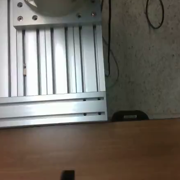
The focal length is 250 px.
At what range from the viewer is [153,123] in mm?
550

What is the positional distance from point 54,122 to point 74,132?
0.240 ft

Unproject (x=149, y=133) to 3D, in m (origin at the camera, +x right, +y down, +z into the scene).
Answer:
(0.132, 0.095, 0.548)

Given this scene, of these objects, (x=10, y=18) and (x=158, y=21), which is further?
(x=158, y=21)

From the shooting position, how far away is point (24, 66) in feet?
1.682

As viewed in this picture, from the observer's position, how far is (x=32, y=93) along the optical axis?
0.504 meters

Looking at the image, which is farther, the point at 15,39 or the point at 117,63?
the point at 117,63

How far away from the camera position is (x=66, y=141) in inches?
21.80

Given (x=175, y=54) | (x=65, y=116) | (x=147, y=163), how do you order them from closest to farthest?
(x=65, y=116) < (x=147, y=163) < (x=175, y=54)

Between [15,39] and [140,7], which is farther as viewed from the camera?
[140,7]

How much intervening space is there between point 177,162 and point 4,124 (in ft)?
1.212

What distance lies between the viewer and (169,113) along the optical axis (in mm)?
1172

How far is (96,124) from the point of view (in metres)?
0.556

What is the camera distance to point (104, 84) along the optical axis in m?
0.499

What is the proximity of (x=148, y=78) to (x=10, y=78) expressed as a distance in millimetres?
814

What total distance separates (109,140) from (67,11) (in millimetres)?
283

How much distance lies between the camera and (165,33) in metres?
1.222

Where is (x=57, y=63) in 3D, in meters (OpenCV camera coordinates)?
(-0.067, -0.053, 0.510)

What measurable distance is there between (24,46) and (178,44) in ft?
2.959

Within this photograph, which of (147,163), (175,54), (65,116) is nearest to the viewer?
(65,116)

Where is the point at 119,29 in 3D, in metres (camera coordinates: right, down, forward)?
(0.145, -0.299, 1.236)

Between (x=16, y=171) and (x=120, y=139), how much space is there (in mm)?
235

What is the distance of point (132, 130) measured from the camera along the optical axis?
0.550 meters
